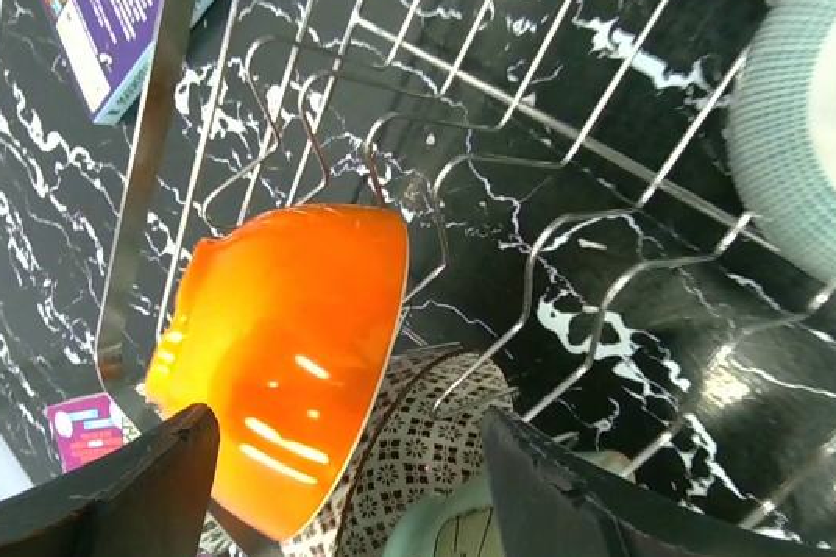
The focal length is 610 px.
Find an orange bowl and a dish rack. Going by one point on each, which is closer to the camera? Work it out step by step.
Orange bowl: at (279, 337), depth ≈ 15.9 cm
Dish rack: at (386, 52), depth ≈ 28.7 cm
Depths: 15.9 < 28.7
Answer: orange bowl
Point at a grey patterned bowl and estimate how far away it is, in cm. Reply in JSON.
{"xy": [791, 119], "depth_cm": 14.5}
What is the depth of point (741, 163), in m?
0.166
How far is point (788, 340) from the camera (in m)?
0.214
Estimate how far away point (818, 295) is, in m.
0.206
